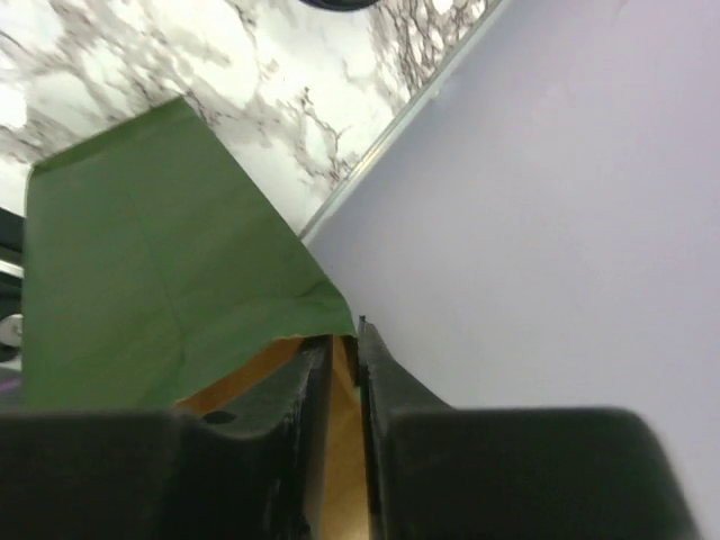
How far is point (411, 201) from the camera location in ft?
1.43

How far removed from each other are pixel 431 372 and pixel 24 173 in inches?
12.69

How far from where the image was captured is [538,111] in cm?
39.3

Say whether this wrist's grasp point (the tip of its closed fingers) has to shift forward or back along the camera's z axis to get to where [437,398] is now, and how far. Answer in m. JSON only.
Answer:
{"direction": "back", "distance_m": 0.067}

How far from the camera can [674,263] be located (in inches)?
11.35

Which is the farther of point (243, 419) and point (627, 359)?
point (627, 359)

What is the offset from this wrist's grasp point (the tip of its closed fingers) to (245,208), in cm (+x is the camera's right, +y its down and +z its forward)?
(-5.1, -5.0, 6.4)

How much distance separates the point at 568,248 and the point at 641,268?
5.1 centimetres

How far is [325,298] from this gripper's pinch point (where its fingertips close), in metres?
0.02

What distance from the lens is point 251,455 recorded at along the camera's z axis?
4.8 centimetres

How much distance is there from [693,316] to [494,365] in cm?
13.0

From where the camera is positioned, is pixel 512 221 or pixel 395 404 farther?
pixel 512 221

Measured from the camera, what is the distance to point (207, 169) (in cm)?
24.3

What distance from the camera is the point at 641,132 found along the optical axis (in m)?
0.33

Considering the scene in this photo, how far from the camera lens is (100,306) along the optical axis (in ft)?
0.63

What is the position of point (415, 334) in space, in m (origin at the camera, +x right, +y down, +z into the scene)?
(0.045, 0.053, 0.380)

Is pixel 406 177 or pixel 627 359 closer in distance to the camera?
pixel 627 359

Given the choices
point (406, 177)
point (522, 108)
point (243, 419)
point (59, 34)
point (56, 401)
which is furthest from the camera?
point (406, 177)

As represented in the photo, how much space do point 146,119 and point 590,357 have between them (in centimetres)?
33.9

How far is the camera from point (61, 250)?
0.733 feet

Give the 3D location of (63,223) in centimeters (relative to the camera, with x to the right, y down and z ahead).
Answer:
(-16.3, -2.7, 23.8)

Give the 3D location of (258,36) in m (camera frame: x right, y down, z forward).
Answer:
(-0.076, -0.171, 0.317)

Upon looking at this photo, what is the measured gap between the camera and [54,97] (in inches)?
10.77

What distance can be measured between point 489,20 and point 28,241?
0.43m

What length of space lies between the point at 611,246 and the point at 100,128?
365 mm

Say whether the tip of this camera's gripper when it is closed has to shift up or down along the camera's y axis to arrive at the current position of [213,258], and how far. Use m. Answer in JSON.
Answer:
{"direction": "up", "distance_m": 0.026}

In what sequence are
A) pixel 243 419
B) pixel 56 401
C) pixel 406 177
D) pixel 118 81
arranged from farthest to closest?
pixel 406 177, pixel 118 81, pixel 56 401, pixel 243 419
